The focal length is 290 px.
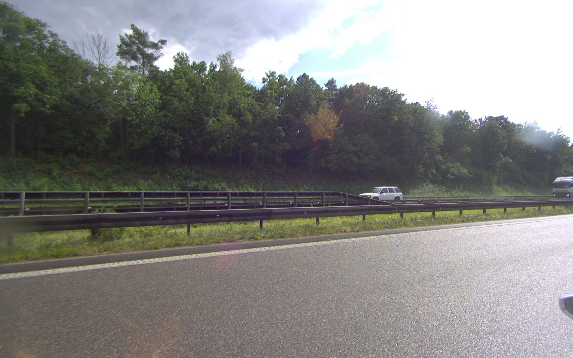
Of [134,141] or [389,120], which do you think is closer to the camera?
[134,141]

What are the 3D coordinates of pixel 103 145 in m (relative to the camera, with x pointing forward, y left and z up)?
(31.57, 19.94, 3.72)

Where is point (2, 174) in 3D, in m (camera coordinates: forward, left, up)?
(25.35, 24.70, 0.59)

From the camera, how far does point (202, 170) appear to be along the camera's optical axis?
115 ft

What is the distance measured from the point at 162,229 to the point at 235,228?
1870 millimetres

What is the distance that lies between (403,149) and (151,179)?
39614mm

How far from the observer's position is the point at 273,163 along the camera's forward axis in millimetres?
41645

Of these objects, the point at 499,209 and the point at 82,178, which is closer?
the point at 499,209

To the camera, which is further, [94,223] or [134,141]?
[134,141]

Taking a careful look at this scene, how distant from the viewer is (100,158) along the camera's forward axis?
104 feet

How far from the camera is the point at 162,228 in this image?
24.6 ft

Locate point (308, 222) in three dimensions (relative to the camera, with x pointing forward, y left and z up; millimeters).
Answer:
(9043, -600, -1230)

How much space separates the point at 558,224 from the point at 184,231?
43.0ft

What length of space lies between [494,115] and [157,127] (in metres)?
83.7

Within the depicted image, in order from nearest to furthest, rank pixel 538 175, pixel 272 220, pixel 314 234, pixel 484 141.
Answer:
pixel 314 234 → pixel 272 220 → pixel 484 141 → pixel 538 175

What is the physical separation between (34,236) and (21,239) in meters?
0.21

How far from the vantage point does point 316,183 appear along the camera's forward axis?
40.3 meters

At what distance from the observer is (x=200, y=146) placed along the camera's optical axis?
120 ft

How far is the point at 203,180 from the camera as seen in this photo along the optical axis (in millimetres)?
32389

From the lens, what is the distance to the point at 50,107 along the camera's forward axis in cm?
2753

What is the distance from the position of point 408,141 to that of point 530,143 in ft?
178

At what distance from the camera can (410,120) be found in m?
51.0

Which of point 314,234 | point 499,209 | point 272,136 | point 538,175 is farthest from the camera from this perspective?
point 538,175
